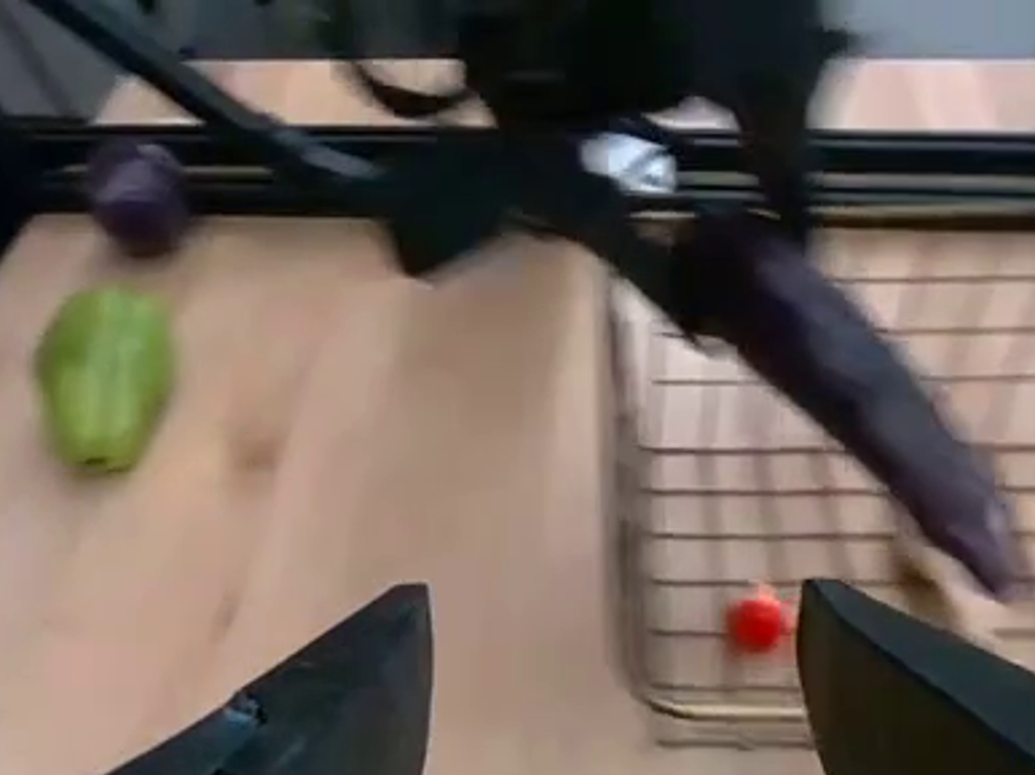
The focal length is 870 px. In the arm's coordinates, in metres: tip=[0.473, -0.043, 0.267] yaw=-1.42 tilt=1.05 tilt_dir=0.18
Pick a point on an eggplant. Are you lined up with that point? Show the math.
Eggplant: at (862, 390)
Going straight down, the gripper lands: below the image
Error right in the image ≈ 0.088 m
Error up in the image ≈ 0.135 m
Image right, in the arm's axes = (cos(yaw), sin(yaw)) = (cos(-1.42), sin(-1.42)) = (0.150, -0.989)
Image up, in the arm's axes = (-sin(yaw), cos(yaw)) = (0.989, 0.150)
Move = error right * image right + error up * image up = 0.088 * (0.150, -0.989) + 0.135 * (0.989, 0.150) = (0.147, -0.067) m
Target = tip + move = (0.473, -0.043) + (0.147, -0.067) = (0.620, -0.110) m
Length of the move = sqrt(0.147^2 + (-0.067)^2) = 0.162 m
Lined up (within 0.02 m)? 0.162 >= 0.02, so no
